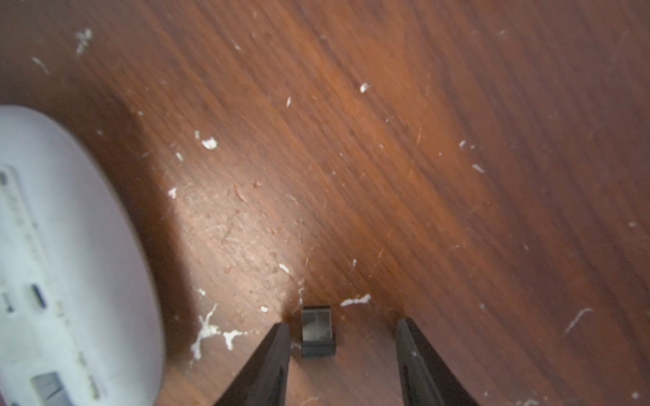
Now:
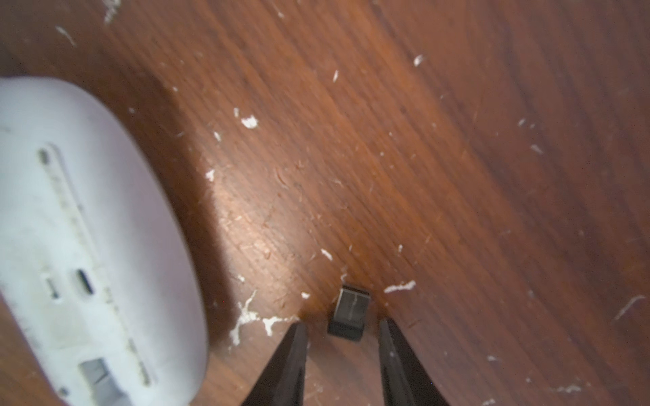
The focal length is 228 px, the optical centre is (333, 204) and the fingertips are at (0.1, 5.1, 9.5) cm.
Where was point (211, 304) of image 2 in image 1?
[171, 317]
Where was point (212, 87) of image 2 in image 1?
[175, 112]
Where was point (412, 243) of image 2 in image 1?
[365, 257]
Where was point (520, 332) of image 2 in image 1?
[475, 345]
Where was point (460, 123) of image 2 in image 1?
[405, 145]
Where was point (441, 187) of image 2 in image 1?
[390, 204]
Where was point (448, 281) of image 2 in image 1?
[402, 294]
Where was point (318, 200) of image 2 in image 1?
[275, 216]
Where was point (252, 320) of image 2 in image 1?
[213, 334]
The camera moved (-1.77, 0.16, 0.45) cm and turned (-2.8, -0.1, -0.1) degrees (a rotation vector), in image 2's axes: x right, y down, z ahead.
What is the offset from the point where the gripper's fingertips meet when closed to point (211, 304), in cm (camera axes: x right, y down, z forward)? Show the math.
In image 1: (171, 317)
Lens distortion: small
Without the rotation = (171, 317) rotated by (2.8, 0.1, 0.1) degrees = (175, 303)
Shift in x = 175 - 211 = -36 px
Pixels from centre = 175 - 333 = -158 px
Depth = (focal length × move right - pixels from centre × move ahead) / shift = (228 × (-1.77) - (-158) × 0.45) / (-36) = (-403.56 - (-71.1)) / (-36) = -332.46 / (-36) = 9.2 cm
Right of the camera ≈ -5.0 cm
Down from the camera ≈ 3.8 cm
Offset = (right, down, depth) - fingertips = (-5.0, 3.8, 9.2) - (0.1, 5.1, 9.5) = (-5.1, -1.3, -0.3) cm
Would closing now pinch that exact spot? no
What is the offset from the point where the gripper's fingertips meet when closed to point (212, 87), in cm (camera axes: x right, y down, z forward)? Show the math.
In image 1: (175, 112)
Lens distortion: small
Without the rotation = (175, 112) rotated by (2.8, 0.1, 0.1) degrees = (172, 99)
Shift in x = 172 - 212 = -40 px
Pixels from centre = 172 - 333 = -161 px
Depth = (focal length × move right - pixels from centre × move ahead) / shift = (228 × (-1.77) - (-161) × 0.45) / (-40) = (-403.56 - (-72.45)) / (-40) = -331.11 / (-40) = 8.3 cm
Right of the camera ≈ -4.4 cm
Down from the camera ≈ -4.0 cm
Offset = (right, down, depth) - fingertips = (-4.4, -4.0, 8.3) - (0.1, 5.1, 9.5) = (-4.5, -9.1, -1.2) cm
Would closing now pinch that exact spot? no
